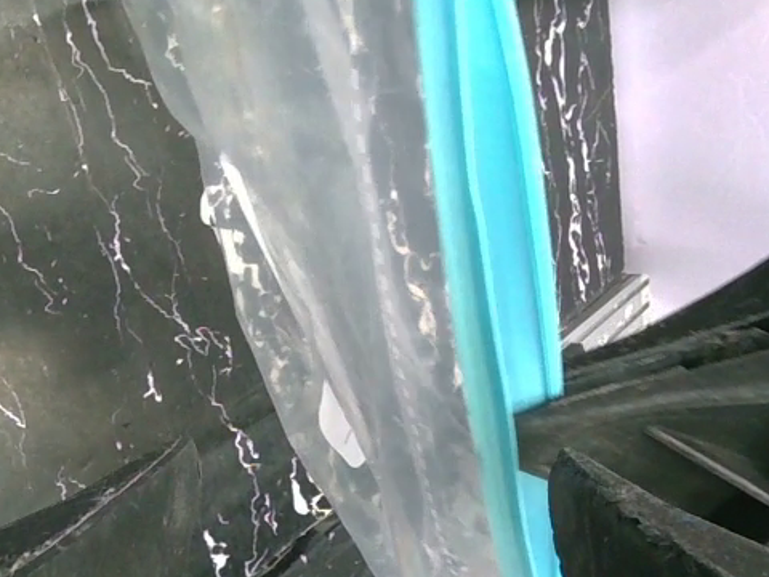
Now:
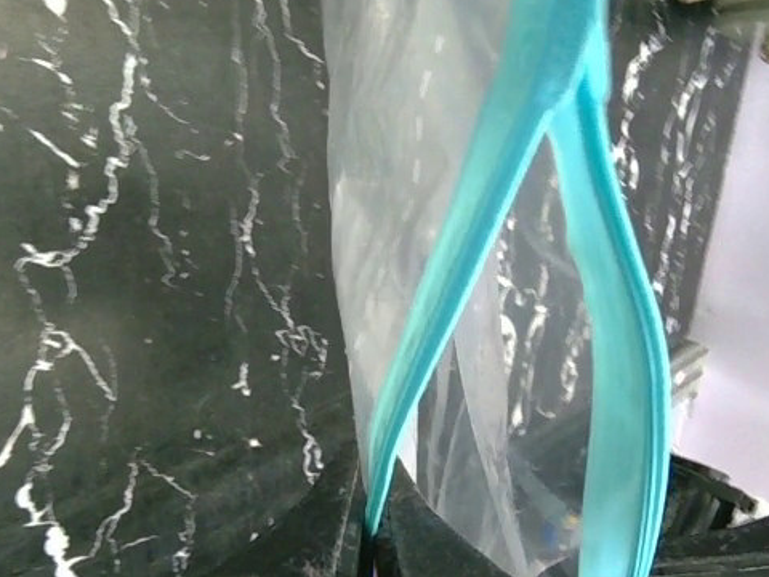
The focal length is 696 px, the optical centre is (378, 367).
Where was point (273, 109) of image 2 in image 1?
[112, 136]
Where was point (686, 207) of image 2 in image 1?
[582, 146]
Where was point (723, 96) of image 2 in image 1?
[588, 35]
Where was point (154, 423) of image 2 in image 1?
[71, 442]
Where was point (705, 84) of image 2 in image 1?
[565, 27]
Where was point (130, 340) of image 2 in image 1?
[26, 369]
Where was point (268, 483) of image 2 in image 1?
[205, 479]
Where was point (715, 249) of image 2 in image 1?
[627, 180]
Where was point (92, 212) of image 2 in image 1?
out of view
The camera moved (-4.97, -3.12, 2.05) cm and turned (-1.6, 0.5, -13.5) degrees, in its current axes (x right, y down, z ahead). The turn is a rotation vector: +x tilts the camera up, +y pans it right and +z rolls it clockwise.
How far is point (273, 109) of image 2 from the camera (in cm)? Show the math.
Same point in image 1: (112, 136)
Lens distortion: small
Corrected for the turn = (112, 136) rotated by (1.6, -0.5, 13.5) degrees = (167, 56)
Parallax in x = 167 - 273 = -106 px
Pixels from centre = 167 - 378 = -211 px
Depth = (focal length * move right - pixels from centre * move ahead) / parallax = (696 * (-4.97) - (-211) * 2.05) / (-106) = (-3459.12 - (-432.55)) / (-106) = -3026.57 / (-106) = 28.6 cm
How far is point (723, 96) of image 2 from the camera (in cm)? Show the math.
Same point in image 1: (588, 35)
Lens distortion: small
Corrected for the turn = (588, 35) rotated by (1.6, -0.5, 13.5) degrees = (659, 70)
Parallax in x = 659 - 723 = -64 px
Pixels from centre = 659 - 378 = 281 px
Depth = (focal length * move right - pixels from centre * move ahead) / parallax = (696 * (-4.97) - 281 * 2.05) / (-64) = (-3459.12 - 576.05) / (-64) = -4035.17 / (-64) = 63.0 cm
